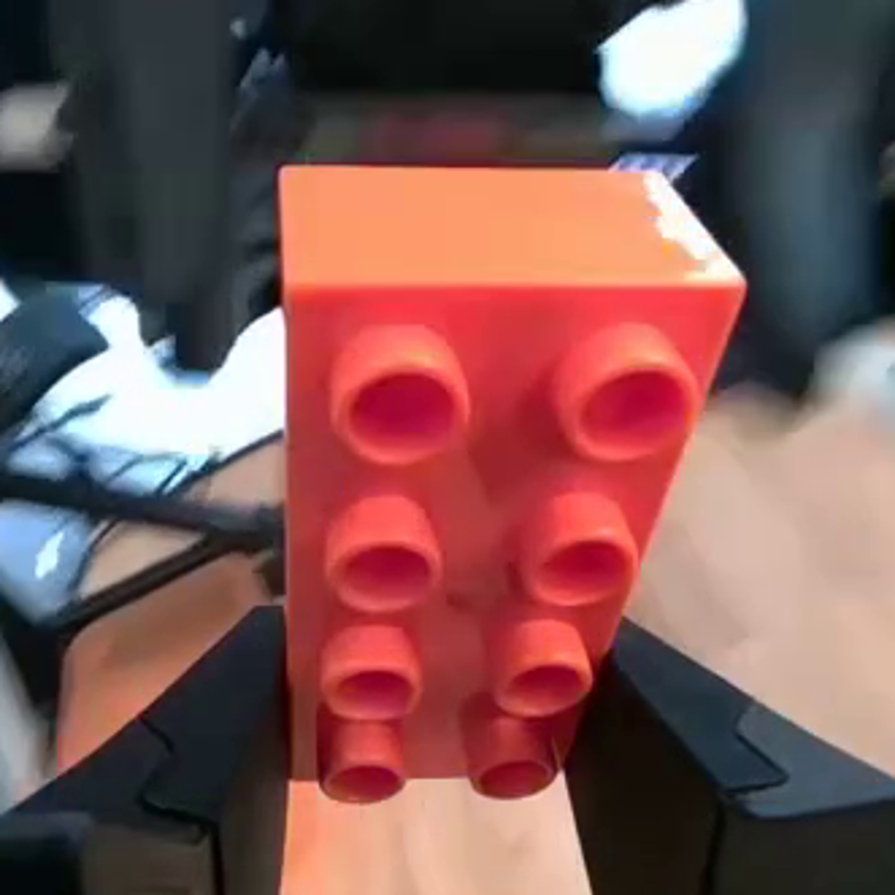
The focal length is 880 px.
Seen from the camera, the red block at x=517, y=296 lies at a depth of 6.3 centimetres.
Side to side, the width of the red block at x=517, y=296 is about 3.2 centimetres.
